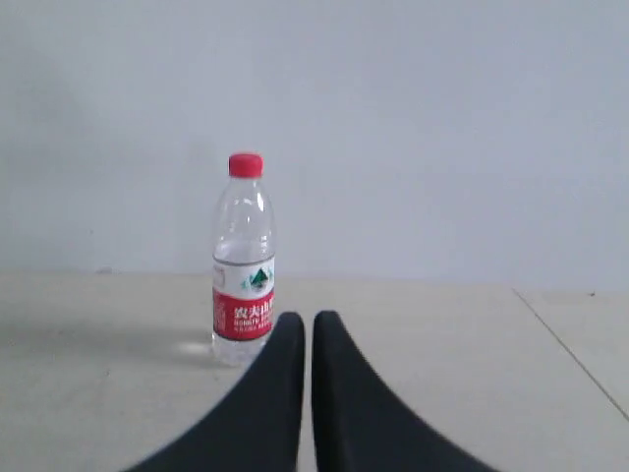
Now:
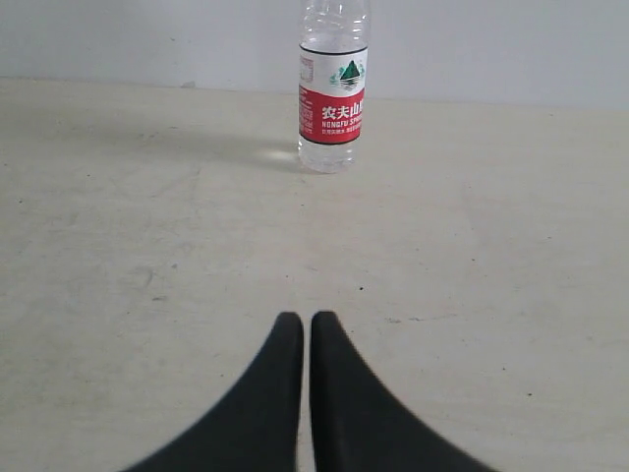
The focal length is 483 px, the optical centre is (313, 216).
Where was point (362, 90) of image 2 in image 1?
[271, 290]
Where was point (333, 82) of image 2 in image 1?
[244, 287]
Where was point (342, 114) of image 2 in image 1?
[253, 313]
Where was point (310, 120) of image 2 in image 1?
[222, 319]
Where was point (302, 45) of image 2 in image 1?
[215, 256]
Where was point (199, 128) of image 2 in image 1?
[111, 320]
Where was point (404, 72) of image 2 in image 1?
[311, 257]
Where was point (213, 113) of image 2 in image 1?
[128, 301]
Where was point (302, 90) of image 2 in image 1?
[215, 293]
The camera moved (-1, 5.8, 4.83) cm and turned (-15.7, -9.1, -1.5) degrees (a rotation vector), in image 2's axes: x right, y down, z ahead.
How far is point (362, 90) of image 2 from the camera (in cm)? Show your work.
Same point in image 1: (271, 290)
Lens distortion: small
Without the rotation = (271, 290) rotated by (15.7, 9.1, 1.5) degrees = (348, 156)
Disparity in y = 156 - 90 = 66 px
Pixels from centre = 156 - 216 = -60 px
Depth = (focal length * move down - pixels from centre * move ahead) / disparity = (483 * 5.8 - (-60) * 4.83) / 66 = (2801.4 - (-289.8)) / 66 = 3091.2 / 66 = 46.8 cm
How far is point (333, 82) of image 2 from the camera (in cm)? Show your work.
Same point in image 1: (244, 287)
Lens distortion: small
Without the rotation = (244, 287) rotated by (15.7, 9.1, 1.5) degrees = (322, 153)
Disparity in y = 153 - 82 = 71 px
Pixels from centre = 153 - 216 = -63 px
Depth = (focal length * move down - pixels from centre * move ahead) / disparity = (483 * 5.8 - (-63) * 4.83) / 71 = (2801.4 - (-304.29)) / 71 = 3105.69 / 71 = 43.7 cm
